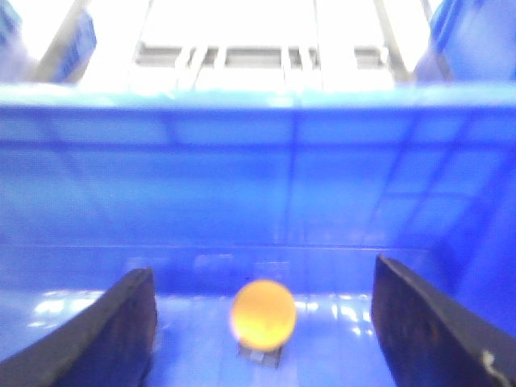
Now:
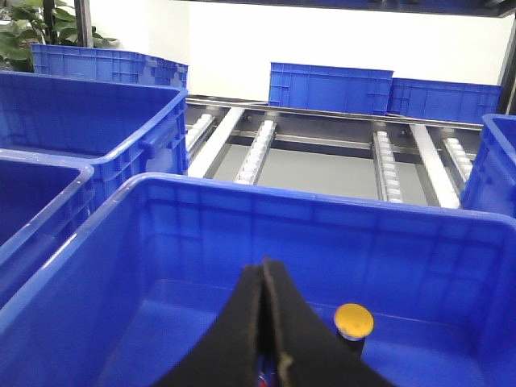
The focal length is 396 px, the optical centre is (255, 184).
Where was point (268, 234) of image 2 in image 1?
[106, 172]
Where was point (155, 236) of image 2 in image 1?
out of view
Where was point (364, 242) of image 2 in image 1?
[277, 166]
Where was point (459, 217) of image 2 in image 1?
[447, 107]
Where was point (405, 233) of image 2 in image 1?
[349, 144]
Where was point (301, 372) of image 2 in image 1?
on the gripper
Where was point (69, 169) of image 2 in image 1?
out of view
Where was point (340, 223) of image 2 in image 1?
[228, 142]
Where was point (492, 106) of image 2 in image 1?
out of view
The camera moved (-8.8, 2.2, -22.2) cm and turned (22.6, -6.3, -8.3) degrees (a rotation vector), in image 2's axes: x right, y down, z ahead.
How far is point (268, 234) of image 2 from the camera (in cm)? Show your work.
Same point in image 1: (106, 172)
Lens distortion: small
Without the rotation = (106, 172) rotated by (-22.6, 6.3, 8.3) degrees = (139, 312)
Parallax in x = 139 - 268 = -129 px
Pixels from centre = 139 - 255 = -116 px
Depth = (focal length * move right - pixels from centre * move ahead) / parallax = (396 * (-8.8) - (-116) * (-22.2)) / (-129) = (-3484.8 - 2575.2) / (-129) = -6060 / (-129) = 47.0 cm
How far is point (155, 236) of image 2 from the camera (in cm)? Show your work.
Same point in image 1: out of view, so can't triangulate
Depth ≈ 50.5 cm
